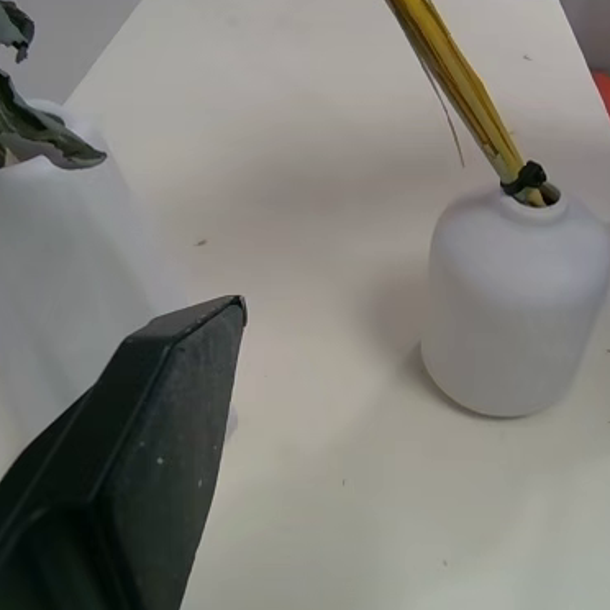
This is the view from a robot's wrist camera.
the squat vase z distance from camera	9 in
